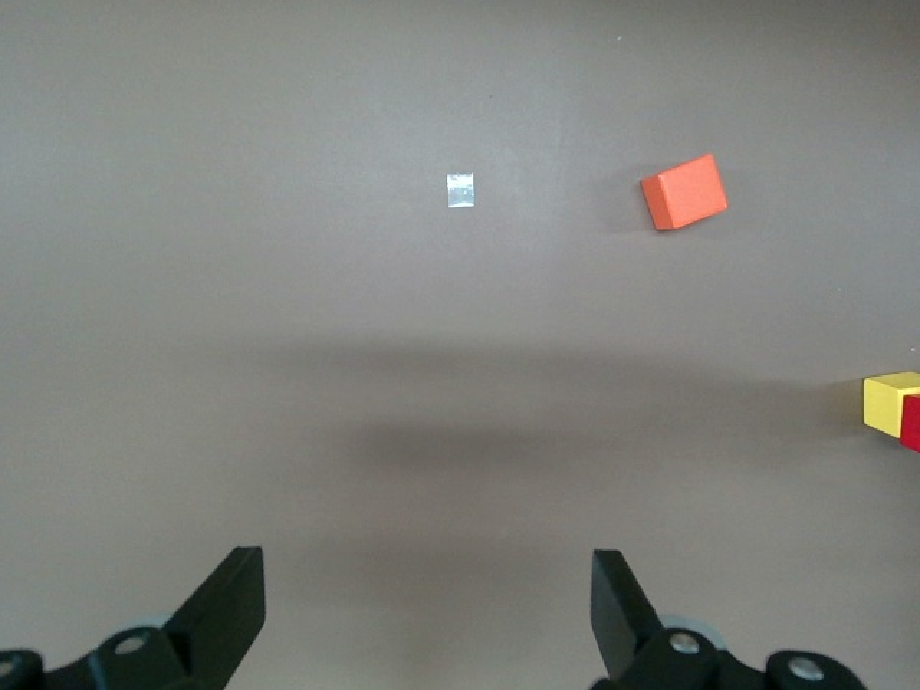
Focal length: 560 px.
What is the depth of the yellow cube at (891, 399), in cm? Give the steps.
Actual size ≈ 5.9 cm
Endpoints: (891, 374), (891, 434)
Size in pixels = 434 - 374 = 60 px
Distance = focal length * actual size / size in pixels = 560 * 5.9 / 60 = 55.1 cm
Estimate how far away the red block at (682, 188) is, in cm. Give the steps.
Actual size ≈ 4.8 cm
Endpoints: (675, 167), (694, 220)
Size in pixels = sqrt((694 - 675)^2 + (220 - 167)^2) = 56 px
Distance = focal length * actual size / size in pixels = 560 * 4.8 / 56 = 48.0 cm
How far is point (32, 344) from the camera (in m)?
0.54
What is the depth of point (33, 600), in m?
0.59
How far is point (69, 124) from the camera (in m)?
0.50
